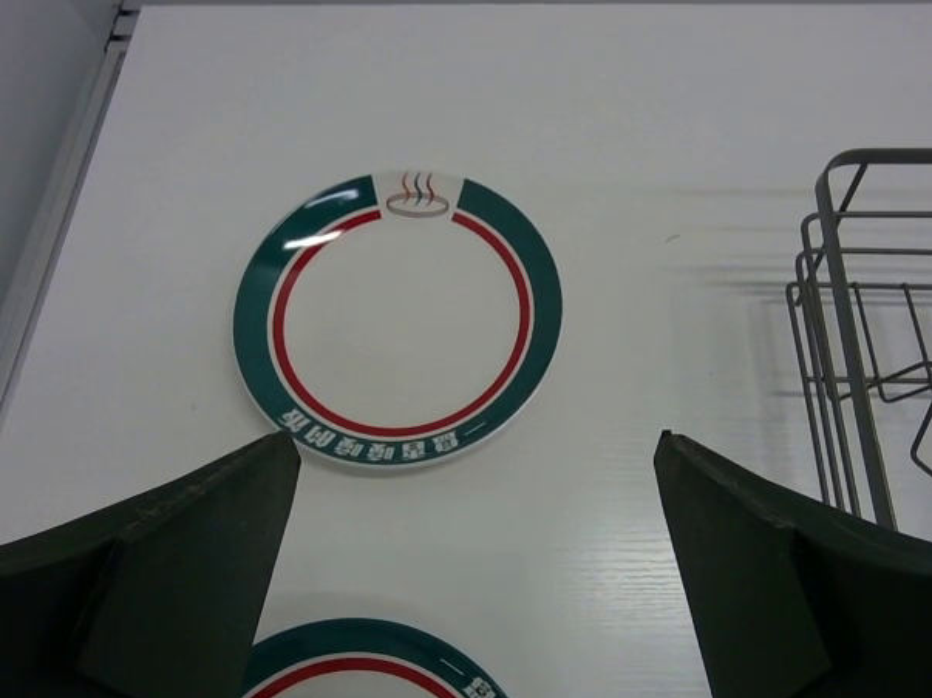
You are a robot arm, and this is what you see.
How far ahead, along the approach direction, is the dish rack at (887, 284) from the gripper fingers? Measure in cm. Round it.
21 cm

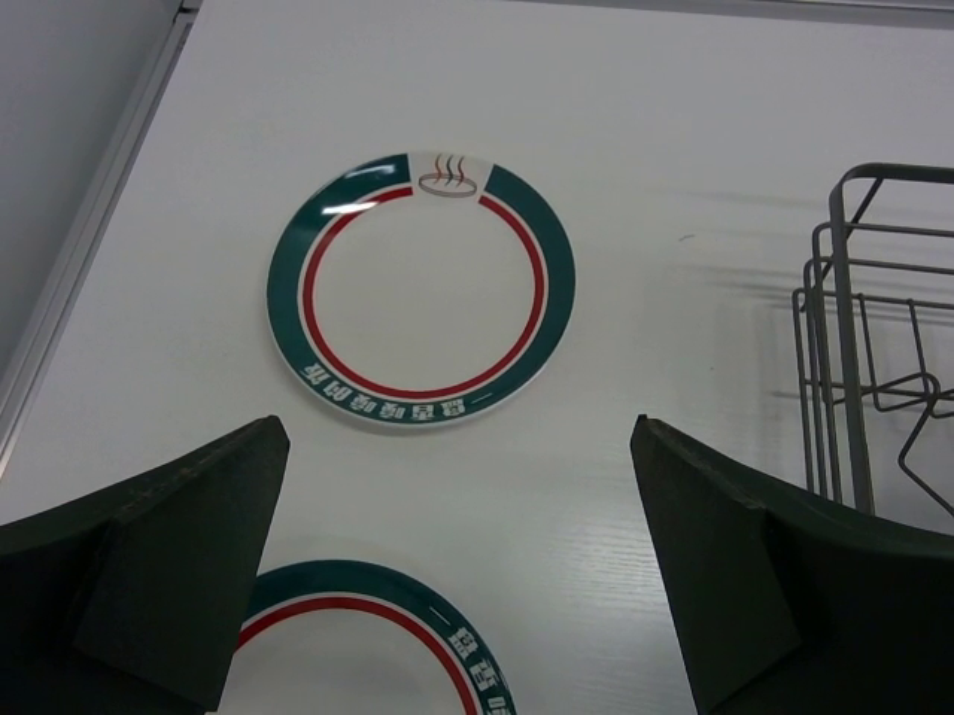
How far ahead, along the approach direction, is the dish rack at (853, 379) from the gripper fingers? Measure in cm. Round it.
8 cm

